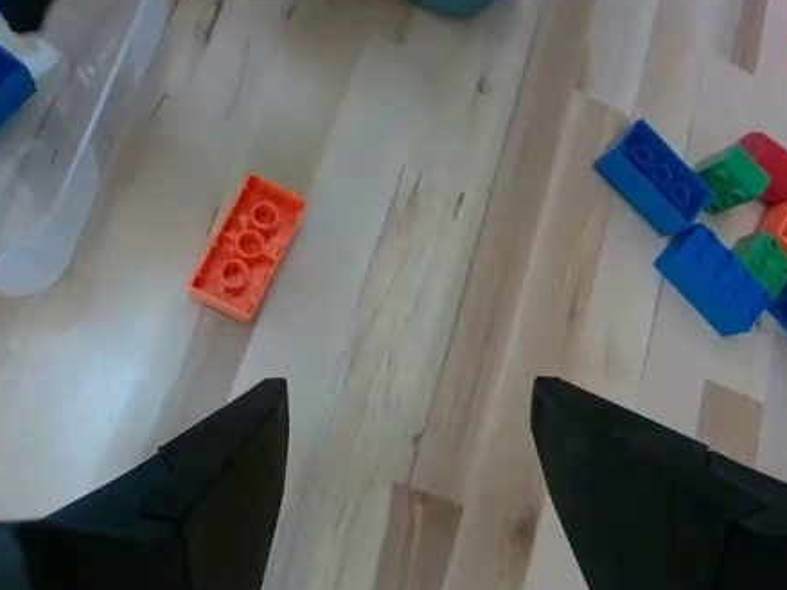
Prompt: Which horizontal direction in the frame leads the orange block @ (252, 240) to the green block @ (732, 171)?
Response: right

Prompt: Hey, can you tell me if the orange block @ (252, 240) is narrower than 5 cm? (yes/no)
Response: yes

